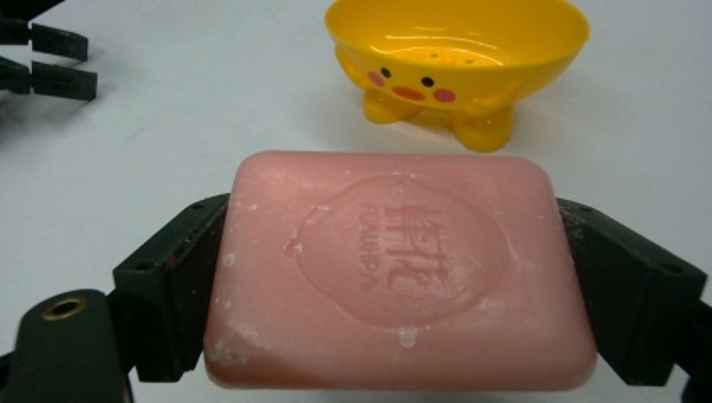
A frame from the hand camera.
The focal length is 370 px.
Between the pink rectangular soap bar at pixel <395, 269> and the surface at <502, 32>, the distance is 16.9 cm.
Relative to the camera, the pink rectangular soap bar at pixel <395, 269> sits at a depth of 7.1 cm.
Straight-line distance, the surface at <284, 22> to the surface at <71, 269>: 24.2 cm.
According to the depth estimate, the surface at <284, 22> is 31.3 cm from the camera.
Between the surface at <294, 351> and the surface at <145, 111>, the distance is 27.7 cm.
